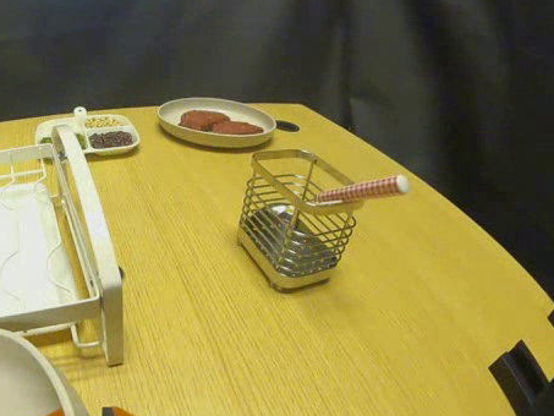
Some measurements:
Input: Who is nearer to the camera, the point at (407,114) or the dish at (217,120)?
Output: The dish at (217,120) is the nearer one.
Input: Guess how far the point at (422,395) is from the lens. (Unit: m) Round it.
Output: Somewhere near 0.29 m.
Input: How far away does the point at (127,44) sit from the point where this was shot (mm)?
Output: I'd estimate 819 mm.
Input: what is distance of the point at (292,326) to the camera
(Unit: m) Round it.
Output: I'd say 0.33 m.
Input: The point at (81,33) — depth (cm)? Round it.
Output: That's 74 cm.
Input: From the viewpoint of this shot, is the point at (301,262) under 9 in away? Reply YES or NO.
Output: NO
